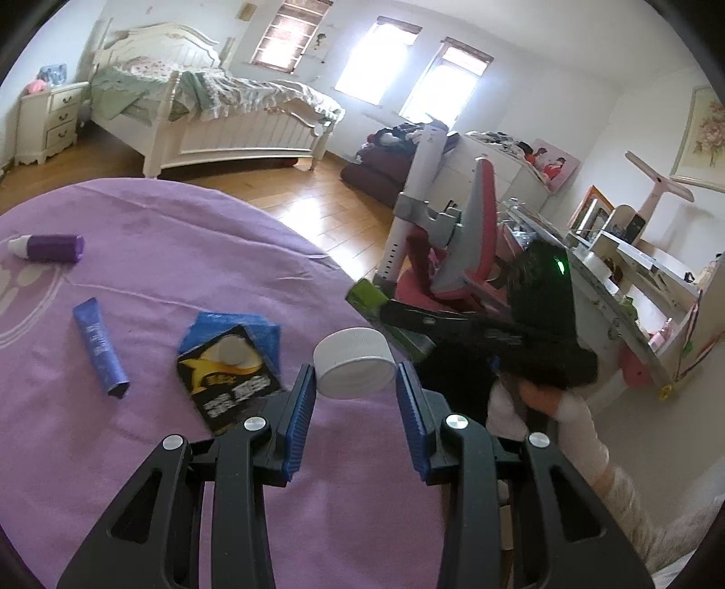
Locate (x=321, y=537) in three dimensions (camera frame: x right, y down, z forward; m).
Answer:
(-0.020, 0.135, 0.120)

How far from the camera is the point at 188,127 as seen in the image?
1.096 m

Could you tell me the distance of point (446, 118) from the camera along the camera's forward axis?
269.5 centimetres

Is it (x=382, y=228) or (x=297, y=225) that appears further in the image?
(x=382, y=228)

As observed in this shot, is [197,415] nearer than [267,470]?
No

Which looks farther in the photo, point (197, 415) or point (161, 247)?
point (161, 247)

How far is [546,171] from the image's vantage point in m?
1.999

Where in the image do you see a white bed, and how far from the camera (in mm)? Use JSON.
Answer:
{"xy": [218, 118], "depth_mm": 1226}

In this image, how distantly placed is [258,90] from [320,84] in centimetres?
243.4

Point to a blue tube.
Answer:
(100, 347)

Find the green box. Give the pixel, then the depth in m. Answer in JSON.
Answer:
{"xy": [369, 295], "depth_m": 0.178}

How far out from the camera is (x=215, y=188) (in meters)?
1.522

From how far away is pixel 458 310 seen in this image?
0.740 m

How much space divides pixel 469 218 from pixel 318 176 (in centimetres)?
226.6

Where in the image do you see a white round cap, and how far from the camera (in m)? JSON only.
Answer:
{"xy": [355, 363], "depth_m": 0.110}

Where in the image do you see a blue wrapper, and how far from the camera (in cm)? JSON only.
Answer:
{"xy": [227, 324], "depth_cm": 18.4}

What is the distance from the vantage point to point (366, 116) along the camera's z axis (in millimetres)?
2998

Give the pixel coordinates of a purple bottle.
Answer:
[48,247]

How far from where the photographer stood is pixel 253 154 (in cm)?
178.5

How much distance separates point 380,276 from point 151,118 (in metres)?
1.481

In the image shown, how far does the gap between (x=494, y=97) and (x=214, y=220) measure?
11.494 feet

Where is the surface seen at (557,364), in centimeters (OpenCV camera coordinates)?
(13.4, 4.0, 15.0)

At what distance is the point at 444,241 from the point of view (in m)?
0.693
